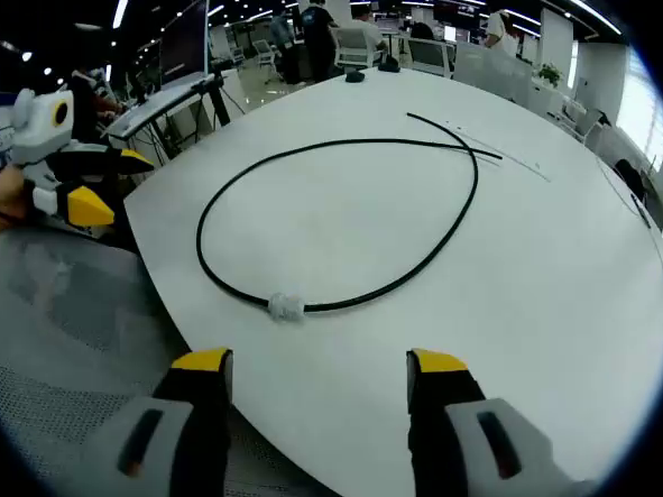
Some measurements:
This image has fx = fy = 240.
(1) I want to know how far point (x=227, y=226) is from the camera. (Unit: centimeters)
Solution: 29
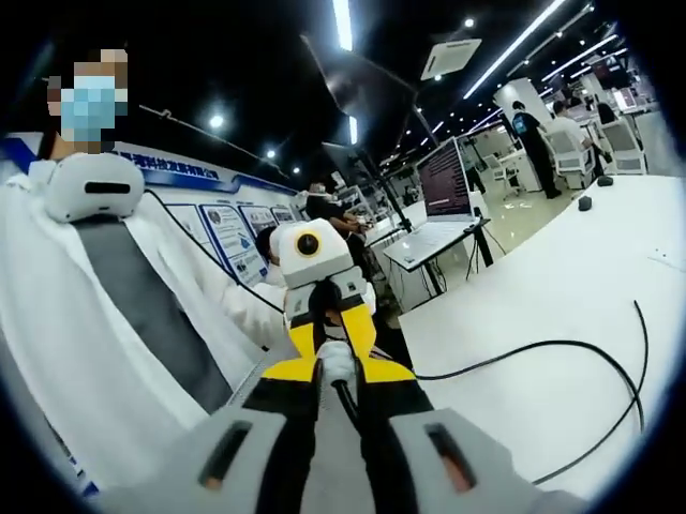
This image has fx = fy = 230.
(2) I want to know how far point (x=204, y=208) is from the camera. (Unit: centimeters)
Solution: 210
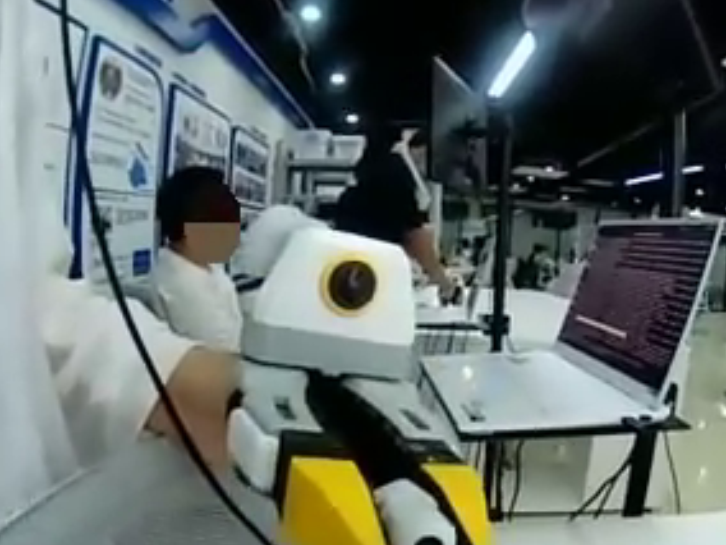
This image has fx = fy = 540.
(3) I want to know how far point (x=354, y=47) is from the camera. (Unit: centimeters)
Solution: 440
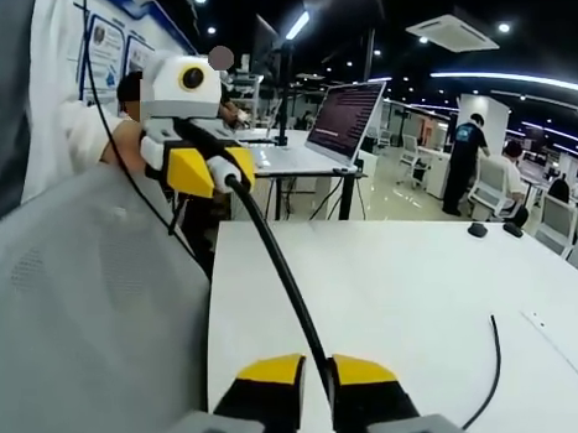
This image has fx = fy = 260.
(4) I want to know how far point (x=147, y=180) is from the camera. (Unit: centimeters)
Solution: 32
